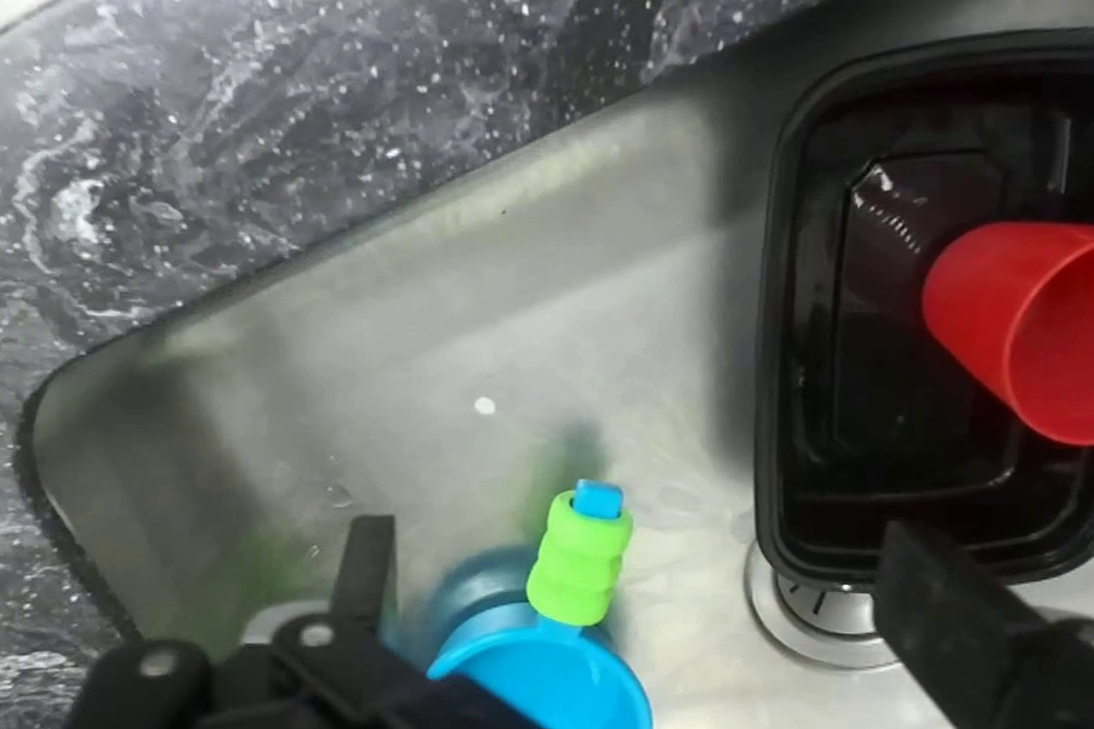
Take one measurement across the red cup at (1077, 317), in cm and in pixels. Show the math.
Real size ≈ 7.8 cm
Opposite edges: (1068, 444), (1084, 224)
Apparent size = sqrt((1084 - 1068)^2 + (444 - 224)^2) = 221 px
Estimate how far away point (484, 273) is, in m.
0.40
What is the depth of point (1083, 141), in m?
0.35
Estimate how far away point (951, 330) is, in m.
0.36
